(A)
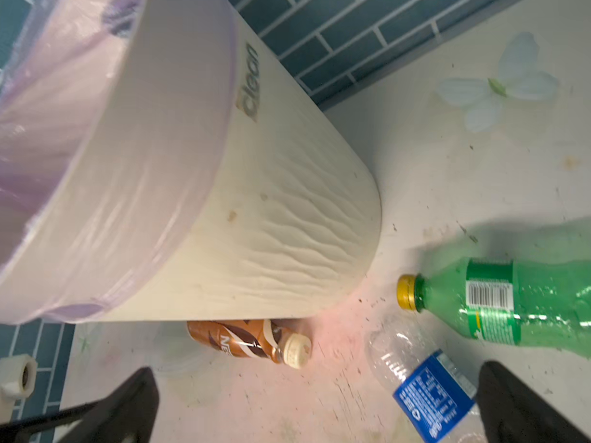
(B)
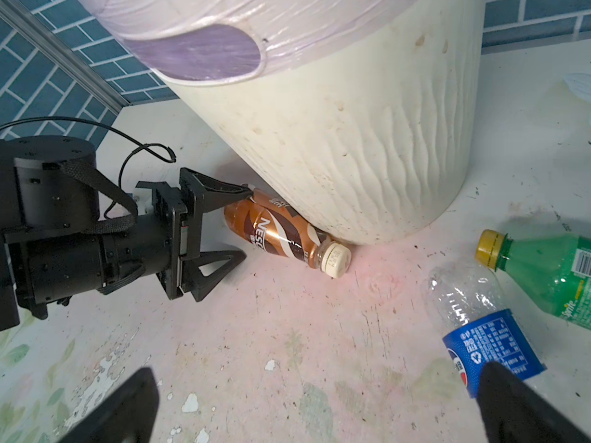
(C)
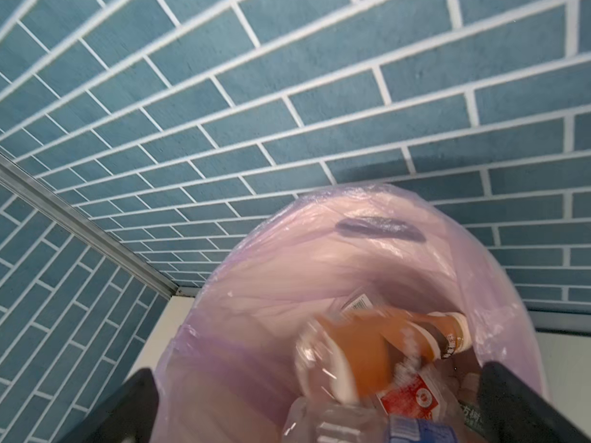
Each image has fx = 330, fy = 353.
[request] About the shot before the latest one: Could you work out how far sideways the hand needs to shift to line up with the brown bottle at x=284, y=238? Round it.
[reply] 3 centimetres to the left
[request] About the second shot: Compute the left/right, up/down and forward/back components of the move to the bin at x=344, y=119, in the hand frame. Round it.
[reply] 2 centimetres to the right; 4 centimetres up; 13 centimetres forward
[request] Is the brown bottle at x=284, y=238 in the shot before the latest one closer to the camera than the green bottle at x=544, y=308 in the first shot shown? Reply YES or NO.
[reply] NO
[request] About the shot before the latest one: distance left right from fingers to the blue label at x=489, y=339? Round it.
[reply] 13 centimetres to the right
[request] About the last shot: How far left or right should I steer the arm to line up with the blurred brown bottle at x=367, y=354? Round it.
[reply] 4 centimetres to the right
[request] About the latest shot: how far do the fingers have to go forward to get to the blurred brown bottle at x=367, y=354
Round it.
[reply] 8 centimetres
